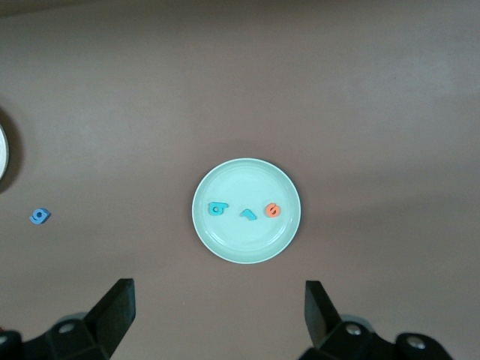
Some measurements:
Does the direction the gripper faces take it within 0.82 inches of the mint green plate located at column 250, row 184? (Y/N) N
9 inches forward along the gripper axis — would that still leave it short of the mint green plate? (Y/N) Y
